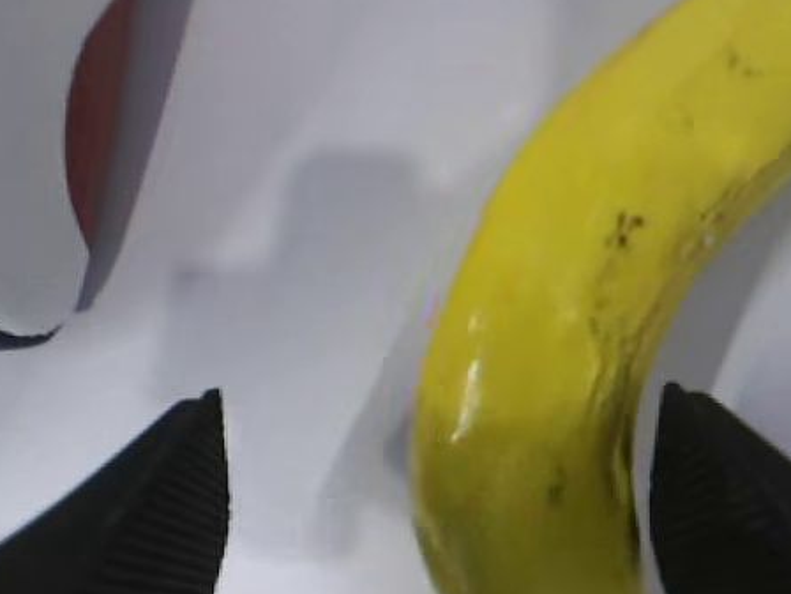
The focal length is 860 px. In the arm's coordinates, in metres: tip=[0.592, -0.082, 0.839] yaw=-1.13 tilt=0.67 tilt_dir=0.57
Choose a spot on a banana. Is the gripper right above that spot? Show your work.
Banana: pixel (617, 336)
Where the gripper would land: (435, 449)
Offset right in the picture ≈ 0.026 m
Offset up in the picture ≈ 0.014 m
Picture right, in the arm's axes = (cos(yaw), sin(yaw)) = (cos(-1.13), sin(-1.13)) = (0.427, -0.904)
Picture up, in the arm's axes = (-sin(yaw), cos(yaw)) = (0.904, 0.427)
Move = offset right * picture right + offset up * picture up = 0.026 * (0.427, -0.904) + 0.014 * (0.904, 0.427) = (0.024, -0.018) m
Target = tip + move = (0.592, -0.082) + (0.024, -0.018) = (0.616, -0.100) m
Distance to move = sqrt(0.024^2 + (-0.018)^2) = 0.030 m
Lined up (within 0.02 m)? 0.030 >= 0.02, so no
